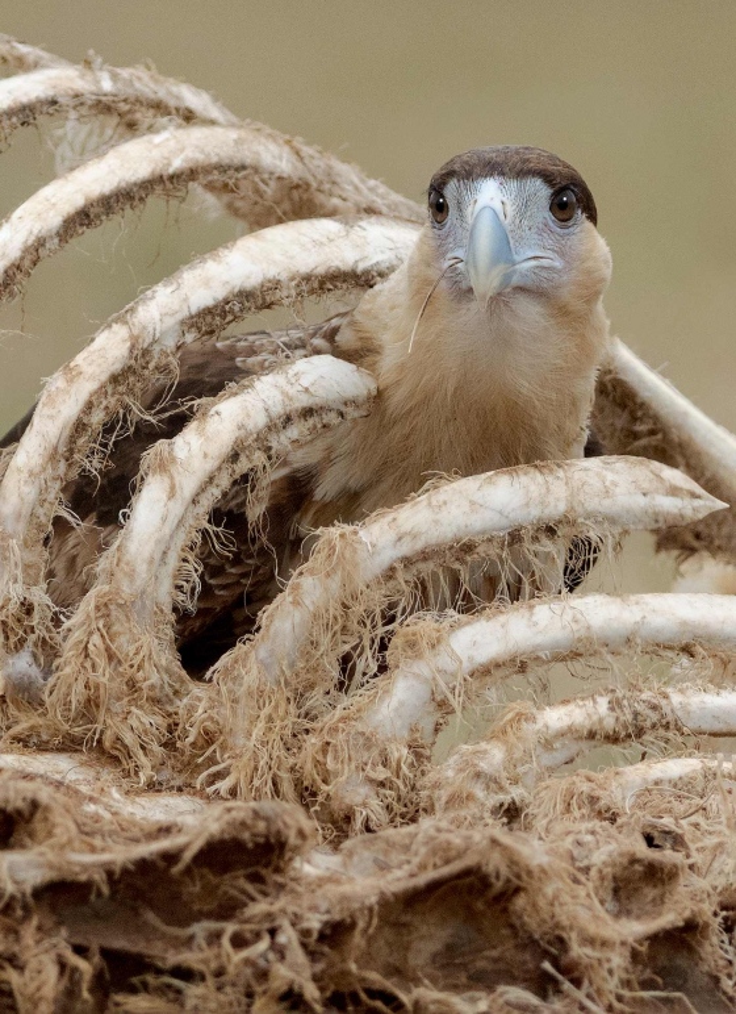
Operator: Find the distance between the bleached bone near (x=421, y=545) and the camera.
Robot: approximately 610 millimetres
